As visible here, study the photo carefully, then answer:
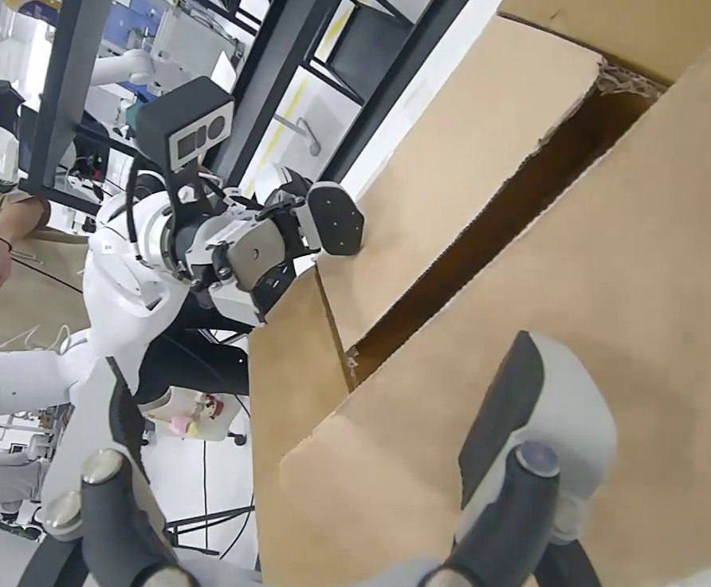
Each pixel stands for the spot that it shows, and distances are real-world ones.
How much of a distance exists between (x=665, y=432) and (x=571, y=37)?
0.199 m

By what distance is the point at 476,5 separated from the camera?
55.2 cm

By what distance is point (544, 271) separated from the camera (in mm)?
137

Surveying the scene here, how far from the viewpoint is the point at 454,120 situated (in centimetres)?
26.7

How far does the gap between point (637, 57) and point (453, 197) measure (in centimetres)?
11.1

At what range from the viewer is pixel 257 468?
313 millimetres

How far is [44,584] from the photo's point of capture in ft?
0.196

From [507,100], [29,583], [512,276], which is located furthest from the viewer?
[507,100]

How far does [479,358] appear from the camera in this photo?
143mm

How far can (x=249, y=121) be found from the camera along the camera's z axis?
0.738m

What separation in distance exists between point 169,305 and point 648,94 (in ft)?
1.485

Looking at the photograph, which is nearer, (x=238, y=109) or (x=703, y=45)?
(x=703, y=45)

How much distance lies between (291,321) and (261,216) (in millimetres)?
108

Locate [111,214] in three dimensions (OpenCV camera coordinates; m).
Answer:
(-0.250, -0.080, 0.381)

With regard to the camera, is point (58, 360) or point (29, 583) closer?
point (29, 583)

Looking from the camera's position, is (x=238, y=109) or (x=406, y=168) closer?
(x=406, y=168)

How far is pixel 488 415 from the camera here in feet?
0.297

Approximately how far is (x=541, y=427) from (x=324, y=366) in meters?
0.237

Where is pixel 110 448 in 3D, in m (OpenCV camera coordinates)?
(-0.053, 0.034, 0.078)

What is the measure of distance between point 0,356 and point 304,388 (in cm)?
47.3

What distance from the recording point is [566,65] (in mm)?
206

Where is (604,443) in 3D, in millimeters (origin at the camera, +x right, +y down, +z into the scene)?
(49, 30, 76)

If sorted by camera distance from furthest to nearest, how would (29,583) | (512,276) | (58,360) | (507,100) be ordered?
(58,360) → (507,100) → (512,276) → (29,583)
